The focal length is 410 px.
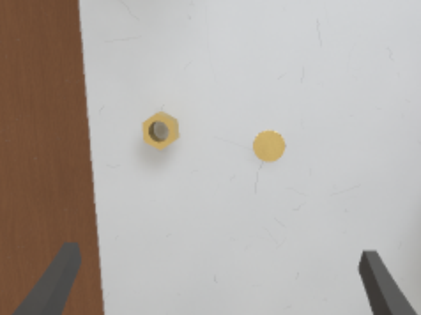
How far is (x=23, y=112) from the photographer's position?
108.5 cm

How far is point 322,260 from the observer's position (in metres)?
0.336

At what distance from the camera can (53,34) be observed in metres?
1.027

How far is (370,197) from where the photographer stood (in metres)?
0.319

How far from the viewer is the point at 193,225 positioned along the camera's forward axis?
350mm

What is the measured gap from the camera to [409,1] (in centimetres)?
28.6

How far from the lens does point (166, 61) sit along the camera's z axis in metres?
0.324

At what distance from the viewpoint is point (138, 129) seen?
1.116 ft
